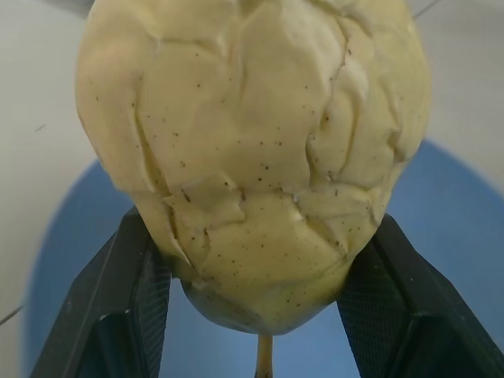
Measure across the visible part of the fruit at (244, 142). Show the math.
Actual size ≈ 5.8 cm
Opposite edges: (139, 211), (416, 30)
Apparent size = √((416 - 139)² + (211 - 30)²) = 331 px
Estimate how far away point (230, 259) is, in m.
0.062
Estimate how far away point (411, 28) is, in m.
0.062
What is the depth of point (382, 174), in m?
0.062
